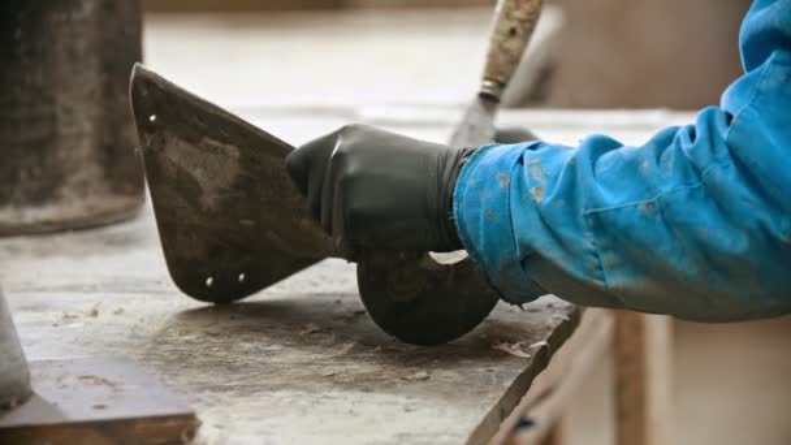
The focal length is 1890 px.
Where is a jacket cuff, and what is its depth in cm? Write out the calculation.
Pixel: (493, 220)
Edge pixels: (482, 147), (506, 301)
Size in pixels = √((506 - 482)² + (301 - 147)²) = 156 px
Real size ≈ 9.6 cm
Depth = focal length × real size / size in pixels = 1890 × 9.6 / 156 = 116.3 cm
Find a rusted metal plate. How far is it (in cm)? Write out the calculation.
Pixel: (219, 195)
Edge pixels: (138, 65), (273, 281)
Size in pixels = √((273 - 138)² + (281 - 65)²) = 255 px
Real size ≈ 17.4 cm
Depth = focal length × real size / size in pixels = 1890 × 17.4 / 255 = 129.0 cm
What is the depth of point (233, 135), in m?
1.26
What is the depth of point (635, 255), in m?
1.12
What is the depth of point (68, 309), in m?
1.36
